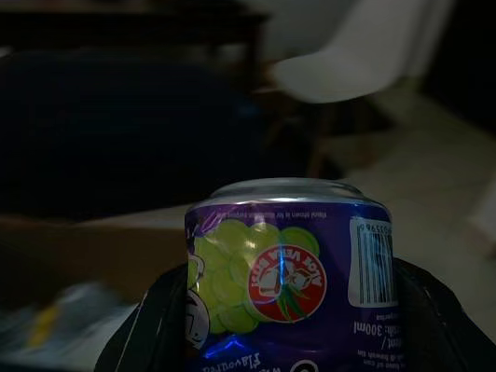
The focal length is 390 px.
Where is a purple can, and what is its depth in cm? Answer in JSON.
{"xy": [295, 362], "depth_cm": 7.6}
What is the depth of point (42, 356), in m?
0.459
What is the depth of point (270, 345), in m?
0.077
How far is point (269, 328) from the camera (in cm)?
7.8
